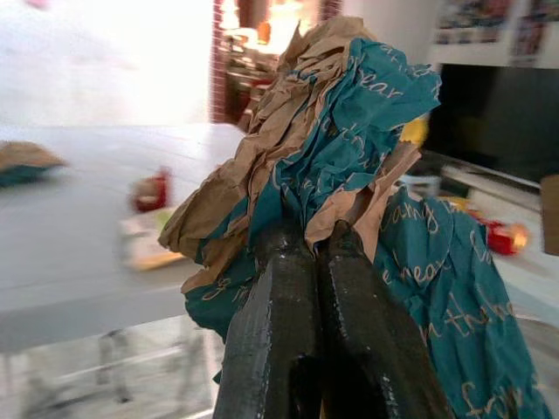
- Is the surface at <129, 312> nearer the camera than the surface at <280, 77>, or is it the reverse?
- The surface at <280, 77>.
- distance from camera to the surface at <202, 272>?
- 11.9 cm.
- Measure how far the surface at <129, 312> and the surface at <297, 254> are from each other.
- 31.5 cm.
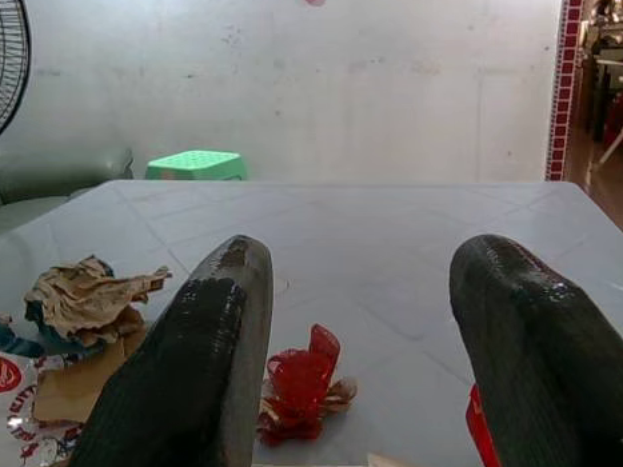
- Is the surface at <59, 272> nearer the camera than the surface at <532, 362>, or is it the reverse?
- The surface at <532, 362>.
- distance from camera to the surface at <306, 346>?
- 39.9 cm.
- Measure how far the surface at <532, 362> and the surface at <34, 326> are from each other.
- 47.4 cm.
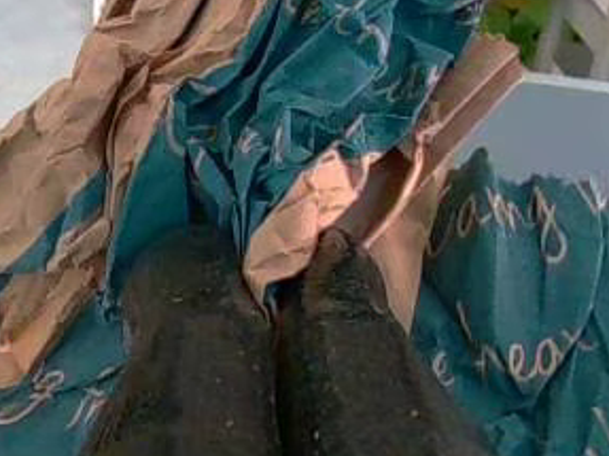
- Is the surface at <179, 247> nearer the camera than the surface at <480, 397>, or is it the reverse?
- The surface at <179, 247>.
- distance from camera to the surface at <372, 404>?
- 6.6 cm.
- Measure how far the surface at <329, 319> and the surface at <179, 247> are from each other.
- 2.2 cm.
